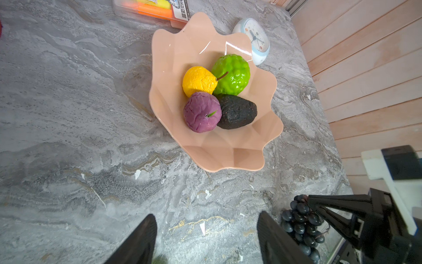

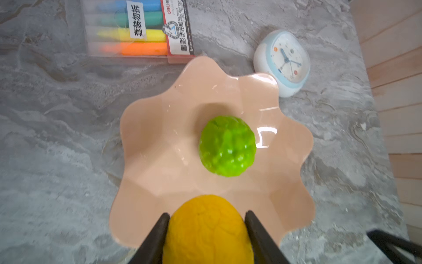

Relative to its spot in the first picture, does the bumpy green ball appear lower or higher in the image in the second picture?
lower
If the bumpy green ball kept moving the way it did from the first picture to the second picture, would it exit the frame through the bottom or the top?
the bottom
